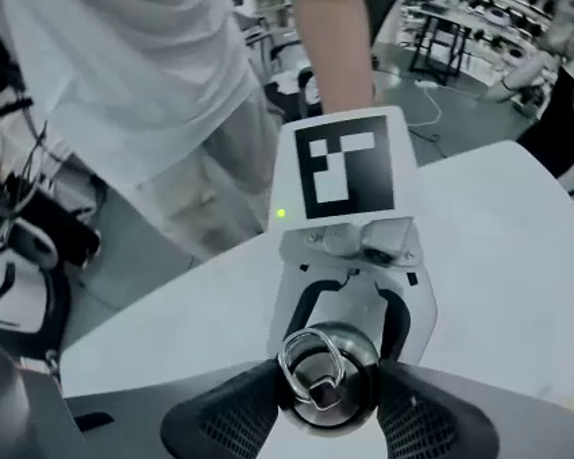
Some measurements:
What's the distance to the lid at (x=323, y=373) from the camera position? roughly 8.1 cm
Could you estimate how far the spot at pixel (x=214, y=182) is from the camera? roughly 42.4 cm
Please tell me the depth of the spot at pixel (x=258, y=373) as seen from the camera. roughly 7.8 cm
How do the spot at pixel (x=169, y=159) and the spot at pixel (x=181, y=309) compare, which is closer to the camera? the spot at pixel (x=181, y=309)
How far away does the spot at pixel (x=187, y=353) sit from the point where this was shot? roughly 22.3 cm
The spot at pixel (x=426, y=273) is how far from the camera? roughly 11.1 cm
what is distance of the spot at pixel (x=378, y=83) to the camera roughly 162.3 cm
Distance between the lid at (x=323, y=373) and the spot at pixel (x=258, y=373) please roughly 3.1 cm
